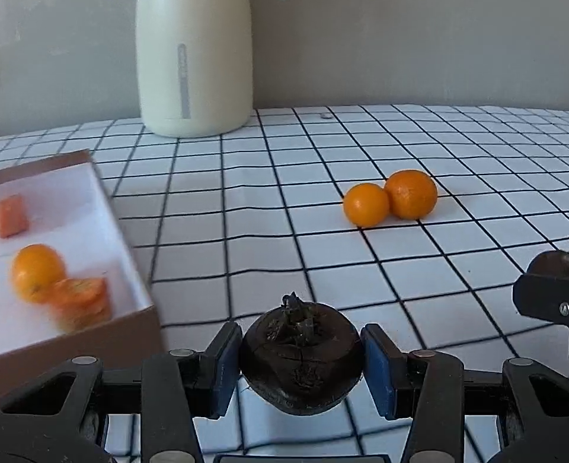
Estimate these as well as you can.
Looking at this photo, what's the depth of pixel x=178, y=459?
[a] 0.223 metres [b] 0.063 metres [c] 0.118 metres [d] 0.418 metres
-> b
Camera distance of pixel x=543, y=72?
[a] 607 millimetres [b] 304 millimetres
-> a
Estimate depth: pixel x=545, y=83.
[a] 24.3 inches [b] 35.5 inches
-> a
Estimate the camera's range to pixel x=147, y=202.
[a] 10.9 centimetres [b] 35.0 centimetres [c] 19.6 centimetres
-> b
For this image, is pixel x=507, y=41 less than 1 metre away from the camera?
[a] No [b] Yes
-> b
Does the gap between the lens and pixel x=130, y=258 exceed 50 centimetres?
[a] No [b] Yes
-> a
